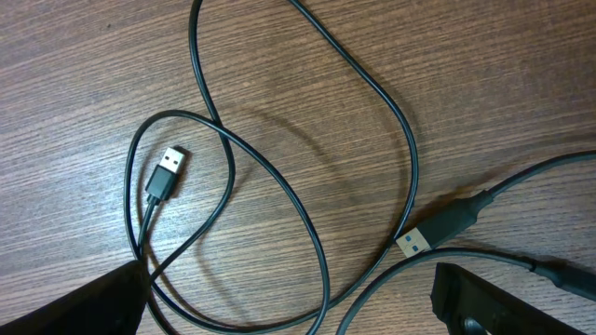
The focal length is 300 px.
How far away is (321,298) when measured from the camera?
16.9cm

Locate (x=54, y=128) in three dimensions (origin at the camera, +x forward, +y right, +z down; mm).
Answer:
(194, -156, -24)

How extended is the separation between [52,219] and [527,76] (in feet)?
0.955

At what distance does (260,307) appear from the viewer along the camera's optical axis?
0.175m

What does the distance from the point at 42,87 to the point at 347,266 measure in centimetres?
22.3

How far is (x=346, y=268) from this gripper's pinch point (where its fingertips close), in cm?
8.1

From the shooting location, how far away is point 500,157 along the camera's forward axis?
155mm

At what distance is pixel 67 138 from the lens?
192 mm

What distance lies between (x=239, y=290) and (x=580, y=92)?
208 millimetres

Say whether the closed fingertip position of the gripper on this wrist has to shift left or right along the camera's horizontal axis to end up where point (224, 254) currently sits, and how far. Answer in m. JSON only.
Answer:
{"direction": "left", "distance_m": 0.041}

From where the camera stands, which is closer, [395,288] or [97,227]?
[395,288]

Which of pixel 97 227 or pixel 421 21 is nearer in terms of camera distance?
pixel 421 21

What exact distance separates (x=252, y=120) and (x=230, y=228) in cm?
6.4

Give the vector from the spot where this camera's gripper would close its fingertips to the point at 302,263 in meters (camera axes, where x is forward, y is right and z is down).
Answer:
(0.076, 0.004, 0.020)

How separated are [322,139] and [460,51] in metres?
0.085

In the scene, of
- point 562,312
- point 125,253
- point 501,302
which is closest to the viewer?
point 501,302

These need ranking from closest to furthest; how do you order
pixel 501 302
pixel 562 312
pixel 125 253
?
pixel 501 302
pixel 562 312
pixel 125 253

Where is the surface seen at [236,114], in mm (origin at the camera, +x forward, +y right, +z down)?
(175, -34, -30)

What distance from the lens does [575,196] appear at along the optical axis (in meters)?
0.150

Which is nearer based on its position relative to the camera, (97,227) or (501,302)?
(501,302)

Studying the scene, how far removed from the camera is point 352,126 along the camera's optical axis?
6.52 inches

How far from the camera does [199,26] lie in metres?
0.178

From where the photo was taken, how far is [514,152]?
0.154 meters

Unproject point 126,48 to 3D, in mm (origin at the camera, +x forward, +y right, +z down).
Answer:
(185, -104, -73)

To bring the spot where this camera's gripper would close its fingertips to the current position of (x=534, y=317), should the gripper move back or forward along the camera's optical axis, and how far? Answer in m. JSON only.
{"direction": "back", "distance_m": 0.033}

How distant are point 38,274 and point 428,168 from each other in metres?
0.253

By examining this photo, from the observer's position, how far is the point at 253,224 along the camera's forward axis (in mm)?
175
